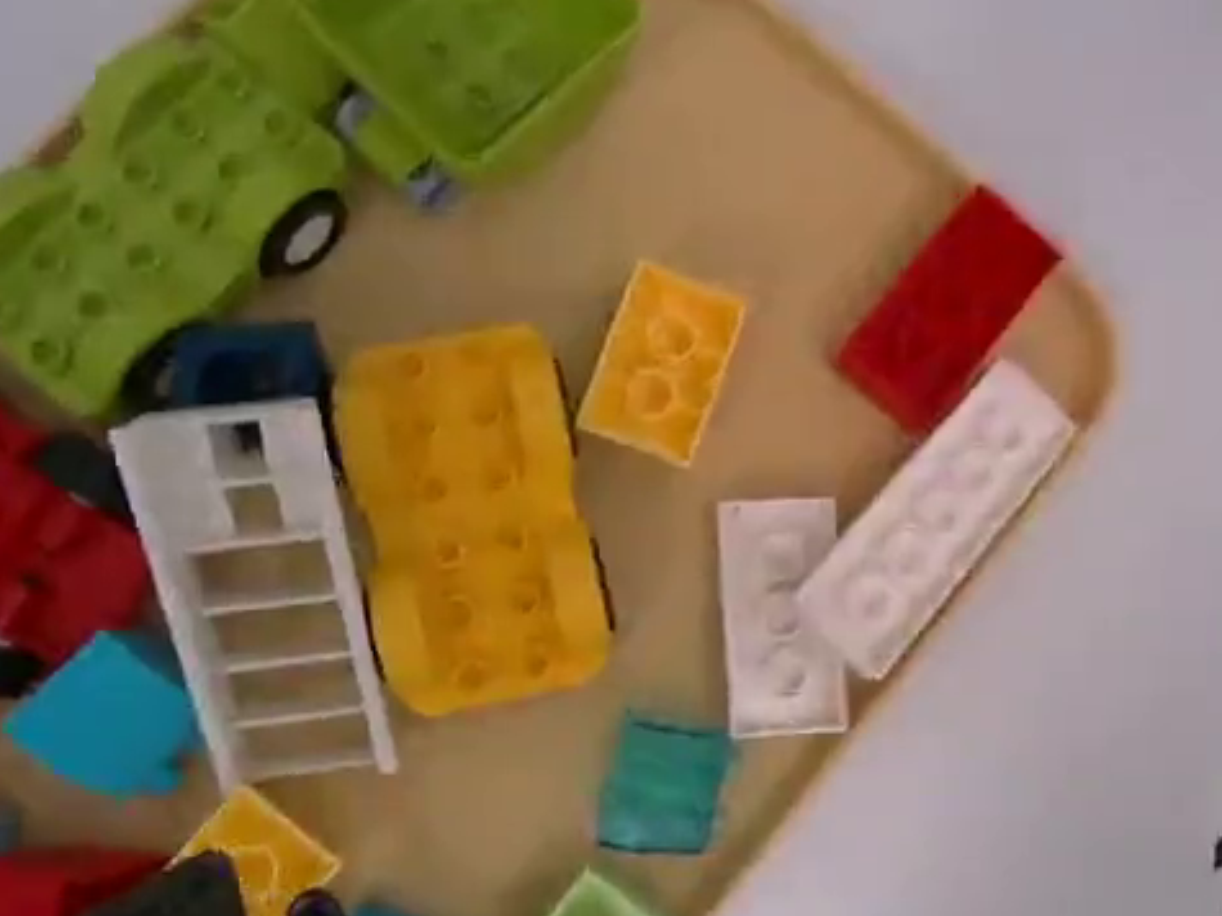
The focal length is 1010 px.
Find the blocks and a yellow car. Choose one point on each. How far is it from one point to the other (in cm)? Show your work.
Blocks: at (932, 513), depth ≈ 27.9 cm
Yellow car: at (474, 513), depth ≈ 25.7 cm
Gap across the image ≈ 12.1 cm
Depth gap = 27.9 - 25.7 = 2.2 cm
Straight-line distance = √(gap across the image² + depth gap²) = √(12.1² + 2.2²) = 12.3 cm
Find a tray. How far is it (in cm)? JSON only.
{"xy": [752, 158], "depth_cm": 29.7}
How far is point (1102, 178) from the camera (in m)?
0.315
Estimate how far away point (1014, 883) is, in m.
0.296
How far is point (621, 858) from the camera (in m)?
0.277
